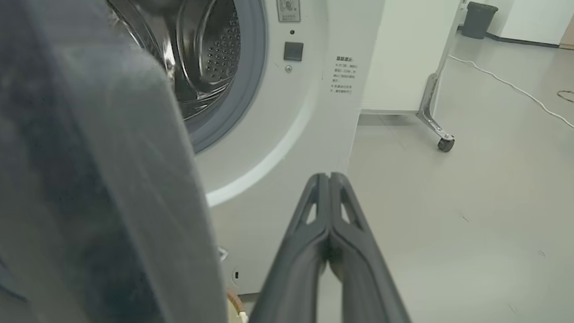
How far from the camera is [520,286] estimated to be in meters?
0.712

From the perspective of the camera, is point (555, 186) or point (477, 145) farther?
point (477, 145)

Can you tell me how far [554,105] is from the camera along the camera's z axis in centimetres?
166.7

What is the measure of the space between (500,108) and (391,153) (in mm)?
849

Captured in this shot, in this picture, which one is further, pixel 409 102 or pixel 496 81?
pixel 496 81

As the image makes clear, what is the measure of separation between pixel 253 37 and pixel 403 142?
939mm

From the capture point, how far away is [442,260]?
76.5 centimetres

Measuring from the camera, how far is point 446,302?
67.6 centimetres

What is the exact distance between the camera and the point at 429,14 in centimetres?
105.0

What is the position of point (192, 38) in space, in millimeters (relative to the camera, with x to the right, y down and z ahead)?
(-184, -239, 659)

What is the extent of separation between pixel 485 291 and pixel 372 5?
66.2 cm

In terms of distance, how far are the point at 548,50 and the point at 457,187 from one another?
2.928 meters

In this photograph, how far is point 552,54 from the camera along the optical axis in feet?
8.915

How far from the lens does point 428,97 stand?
1.248 m

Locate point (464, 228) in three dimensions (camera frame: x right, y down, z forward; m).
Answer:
(0.466, 0.180, 0.854)

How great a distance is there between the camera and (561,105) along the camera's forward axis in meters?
1.675

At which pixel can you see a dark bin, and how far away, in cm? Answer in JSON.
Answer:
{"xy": [478, 20], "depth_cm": 304.8}

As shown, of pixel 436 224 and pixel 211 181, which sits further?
pixel 436 224
